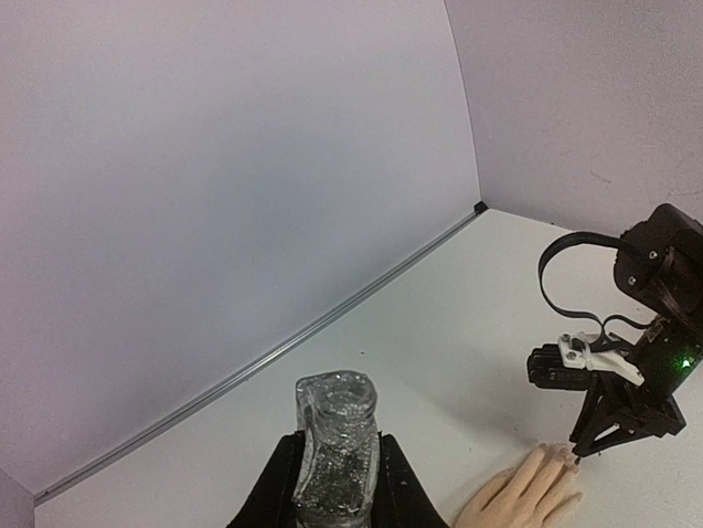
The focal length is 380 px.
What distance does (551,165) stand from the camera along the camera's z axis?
0.67 metres

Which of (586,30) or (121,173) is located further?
(586,30)

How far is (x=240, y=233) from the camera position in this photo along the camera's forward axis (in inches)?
21.43

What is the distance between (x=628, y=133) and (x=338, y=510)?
704 millimetres

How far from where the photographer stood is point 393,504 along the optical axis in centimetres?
6.3

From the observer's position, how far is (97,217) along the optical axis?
413 millimetres

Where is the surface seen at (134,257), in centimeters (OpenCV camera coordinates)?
(-29.8, -0.7, 45.8)

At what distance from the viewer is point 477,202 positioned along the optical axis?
869mm

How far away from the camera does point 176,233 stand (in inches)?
19.13

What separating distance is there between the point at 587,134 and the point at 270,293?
2.080 feet

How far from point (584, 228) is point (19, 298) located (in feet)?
3.21

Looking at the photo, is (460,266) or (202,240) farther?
(460,266)

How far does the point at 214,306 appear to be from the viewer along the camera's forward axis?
55.2cm

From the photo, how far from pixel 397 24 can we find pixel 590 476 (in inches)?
29.26

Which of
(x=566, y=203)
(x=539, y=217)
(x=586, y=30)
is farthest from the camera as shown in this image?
(x=539, y=217)

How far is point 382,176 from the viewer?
673 mm

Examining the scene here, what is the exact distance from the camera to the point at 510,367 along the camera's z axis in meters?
0.46

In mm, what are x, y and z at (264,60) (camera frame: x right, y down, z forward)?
(-126, -296, 483)

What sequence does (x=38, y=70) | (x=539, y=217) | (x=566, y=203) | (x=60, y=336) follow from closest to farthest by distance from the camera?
(x=38, y=70), (x=60, y=336), (x=566, y=203), (x=539, y=217)

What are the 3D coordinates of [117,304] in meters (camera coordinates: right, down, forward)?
(-0.330, 0.058, 0.460)

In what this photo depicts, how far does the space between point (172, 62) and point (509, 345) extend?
0.60 m

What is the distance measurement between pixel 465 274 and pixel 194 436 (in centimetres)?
52.3
